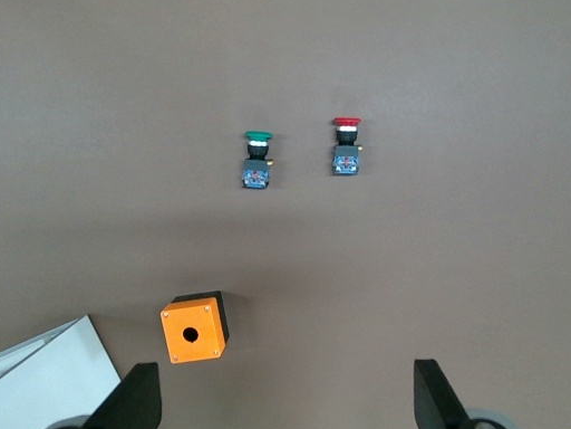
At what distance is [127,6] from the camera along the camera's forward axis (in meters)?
0.611

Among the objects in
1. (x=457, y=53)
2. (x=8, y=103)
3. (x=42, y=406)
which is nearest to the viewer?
(x=42, y=406)

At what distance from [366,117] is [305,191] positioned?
0.137 meters

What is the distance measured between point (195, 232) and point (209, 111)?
18.0 centimetres

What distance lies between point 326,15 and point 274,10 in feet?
0.234

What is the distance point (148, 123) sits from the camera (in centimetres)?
63.6

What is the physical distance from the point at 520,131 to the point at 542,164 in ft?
0.195

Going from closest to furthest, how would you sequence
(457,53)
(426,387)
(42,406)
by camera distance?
1. (426,387)
2. (42,406)
3. (457,53)

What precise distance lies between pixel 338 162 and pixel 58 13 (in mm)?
445

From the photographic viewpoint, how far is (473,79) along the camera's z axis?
585 mm

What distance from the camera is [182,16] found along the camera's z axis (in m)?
0.607

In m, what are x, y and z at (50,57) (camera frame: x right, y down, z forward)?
(-0.333, -0.223, 0.632)

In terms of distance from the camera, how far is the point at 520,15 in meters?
0.565

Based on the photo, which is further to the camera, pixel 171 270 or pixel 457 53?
pixel 171 270

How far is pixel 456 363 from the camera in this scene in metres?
0.653

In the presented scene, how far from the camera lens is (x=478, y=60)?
0.580 metres

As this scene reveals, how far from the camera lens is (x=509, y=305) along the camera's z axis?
0.632 meters

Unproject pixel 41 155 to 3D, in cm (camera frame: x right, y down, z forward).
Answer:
(-35.8, -8.7, 65.7)

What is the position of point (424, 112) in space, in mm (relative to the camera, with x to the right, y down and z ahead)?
(197, -145, 598)

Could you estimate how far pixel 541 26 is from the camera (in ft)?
1.853

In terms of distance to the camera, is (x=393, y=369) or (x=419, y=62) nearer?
(x=419, y=62)

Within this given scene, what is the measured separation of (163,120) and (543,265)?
1.968ft

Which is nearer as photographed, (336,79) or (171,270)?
(336,79)
